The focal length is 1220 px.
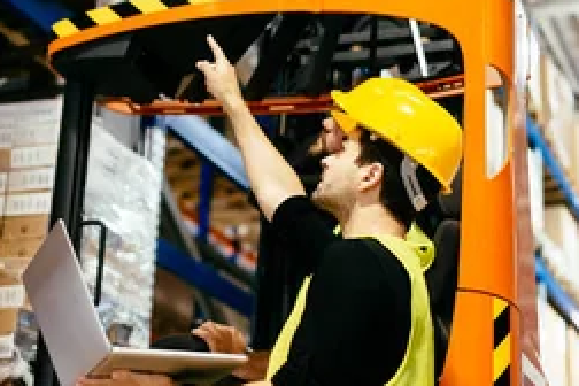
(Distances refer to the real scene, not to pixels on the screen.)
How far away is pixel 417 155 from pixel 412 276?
32cm

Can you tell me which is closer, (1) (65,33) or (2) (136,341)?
(1) (65,33)

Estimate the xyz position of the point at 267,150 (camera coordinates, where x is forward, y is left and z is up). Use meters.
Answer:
(2.97, 0.05, 0.10)

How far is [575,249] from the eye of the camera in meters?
9.50

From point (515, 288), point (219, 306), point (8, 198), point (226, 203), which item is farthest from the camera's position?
point (226, 203)

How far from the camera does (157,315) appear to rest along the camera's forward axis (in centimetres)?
698

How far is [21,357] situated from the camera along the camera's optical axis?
4.22m

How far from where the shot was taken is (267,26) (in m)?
3.20

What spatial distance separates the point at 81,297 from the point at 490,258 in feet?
2.87

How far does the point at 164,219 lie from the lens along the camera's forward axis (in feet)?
24.2

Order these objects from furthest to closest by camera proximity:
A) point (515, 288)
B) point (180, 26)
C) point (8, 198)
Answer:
point (8, 198)
point (180, 26)
point (515, 288)

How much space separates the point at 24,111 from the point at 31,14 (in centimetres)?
38

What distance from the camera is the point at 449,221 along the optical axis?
109 inches

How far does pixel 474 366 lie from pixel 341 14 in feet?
3.46

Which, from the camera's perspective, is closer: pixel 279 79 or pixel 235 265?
pixel 279 79

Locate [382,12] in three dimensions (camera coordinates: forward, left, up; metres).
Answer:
(2.94, -0.22, 0.43)

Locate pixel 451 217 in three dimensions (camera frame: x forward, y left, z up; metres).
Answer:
(2.94, -0.39, -0.06)

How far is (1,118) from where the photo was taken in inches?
183

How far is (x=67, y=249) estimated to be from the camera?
238 centimetres

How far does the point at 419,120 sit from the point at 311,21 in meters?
0.80

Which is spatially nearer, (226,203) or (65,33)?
(65,33)

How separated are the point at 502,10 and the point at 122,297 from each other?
2.25m

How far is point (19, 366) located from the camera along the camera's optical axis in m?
4.20
